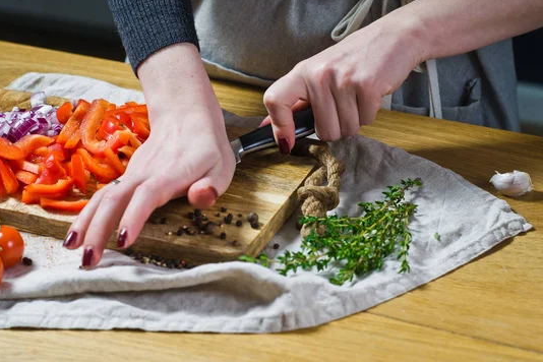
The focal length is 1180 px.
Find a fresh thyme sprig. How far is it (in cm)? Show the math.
Location: (353, 239)
Edge pixels: (243, 259), (414, 213)
Apparent size = √((414 - 243)² + (259 - 213)²) = 177 px
Real size ≈ 14.2 cm
Distance from the camera = focal length × real size / apparent size = 1180 × 14.2 / 177 = 94.7 cm
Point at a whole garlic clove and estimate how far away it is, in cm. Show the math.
Location: (513, 183)
Edge pixels: (490, 181), (532, 184)
Apparent size = √((532 - 490)² + (184 - 181)²) = 42 px
Real size ≈ 3.7 cm
Distance from the camera = focal length × real size / apparent size = 1180 × 3.7 / 42 = 104.0 cm
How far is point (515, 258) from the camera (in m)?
0.963
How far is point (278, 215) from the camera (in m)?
0.990
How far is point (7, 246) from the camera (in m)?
0.918
